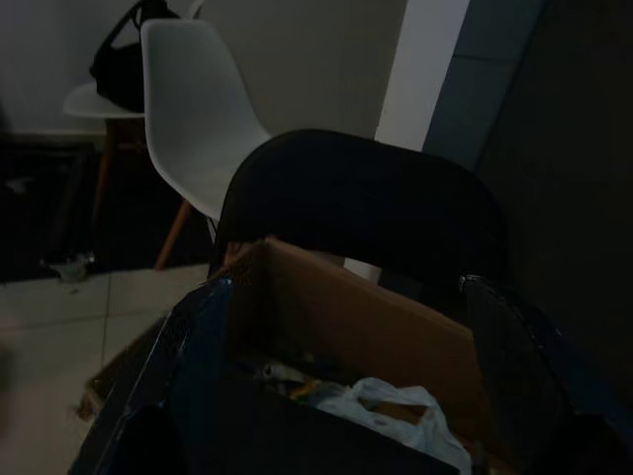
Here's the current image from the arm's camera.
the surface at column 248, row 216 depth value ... 619 mm
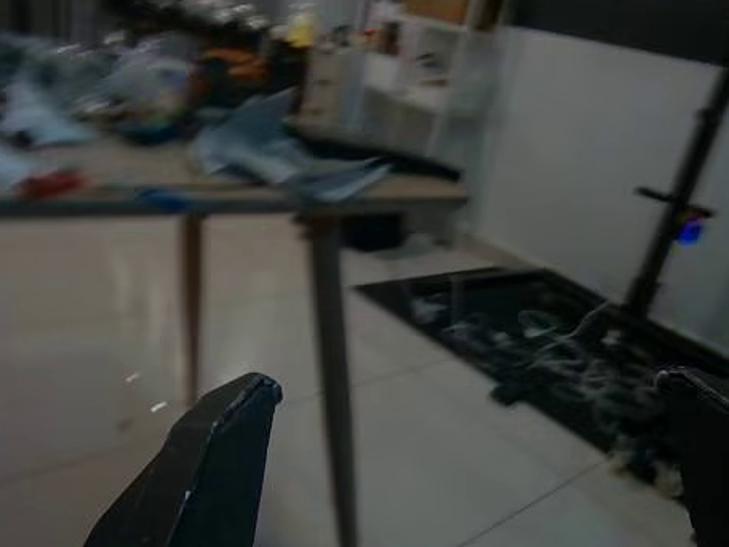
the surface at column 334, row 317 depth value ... 894 mm
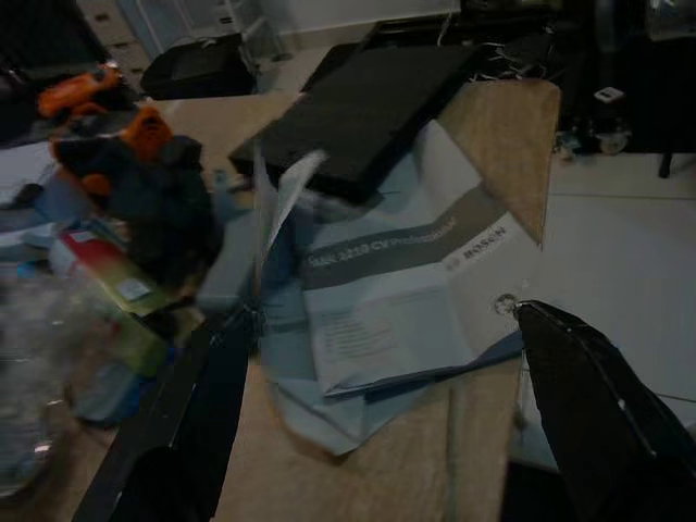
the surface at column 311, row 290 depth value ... 285 mm
